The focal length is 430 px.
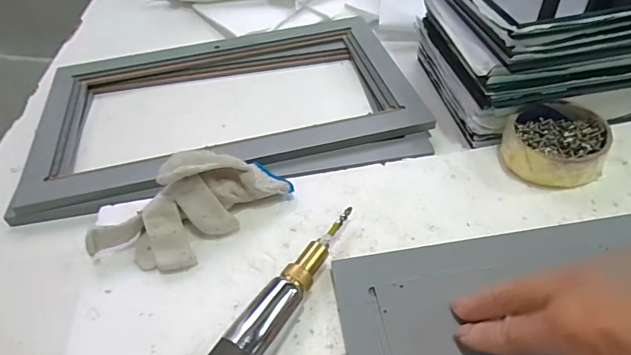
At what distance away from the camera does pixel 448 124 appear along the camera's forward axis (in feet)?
1.603

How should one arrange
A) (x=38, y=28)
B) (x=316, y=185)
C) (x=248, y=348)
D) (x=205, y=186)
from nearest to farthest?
1. (x=248, y=348)
2. (x=205, y=186)
3. (x=316, y=185)
4. (x=38, y=28)

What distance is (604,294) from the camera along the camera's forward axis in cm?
19.3

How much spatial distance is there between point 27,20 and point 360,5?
4.345 ft

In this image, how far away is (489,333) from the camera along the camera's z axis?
250 mm

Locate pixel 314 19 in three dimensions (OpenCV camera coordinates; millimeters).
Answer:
(-2, -237, 651)

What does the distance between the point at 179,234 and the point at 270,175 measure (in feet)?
0.329

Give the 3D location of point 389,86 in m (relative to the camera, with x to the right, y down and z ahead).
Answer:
(0.086, -0.106, 0.503)

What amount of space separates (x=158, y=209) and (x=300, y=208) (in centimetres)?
12.1

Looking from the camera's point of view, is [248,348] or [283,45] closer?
[248,348]

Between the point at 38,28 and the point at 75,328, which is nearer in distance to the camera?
the point at 75,328

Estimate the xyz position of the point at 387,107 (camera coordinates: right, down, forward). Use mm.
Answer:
(81, -78, 487)

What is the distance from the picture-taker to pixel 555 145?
0.398m

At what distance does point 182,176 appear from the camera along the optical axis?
344 mm

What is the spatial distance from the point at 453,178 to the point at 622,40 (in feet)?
0.636

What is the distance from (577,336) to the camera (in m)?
0.194

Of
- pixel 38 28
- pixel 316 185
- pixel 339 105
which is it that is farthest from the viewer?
pixel 38 28

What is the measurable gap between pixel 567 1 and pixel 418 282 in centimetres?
148.9

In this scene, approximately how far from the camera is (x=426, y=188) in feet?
1.304

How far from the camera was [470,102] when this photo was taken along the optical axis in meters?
0.447

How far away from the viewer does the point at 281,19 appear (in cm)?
65.8

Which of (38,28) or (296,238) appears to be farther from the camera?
(38,28)

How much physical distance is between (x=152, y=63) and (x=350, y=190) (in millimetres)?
364
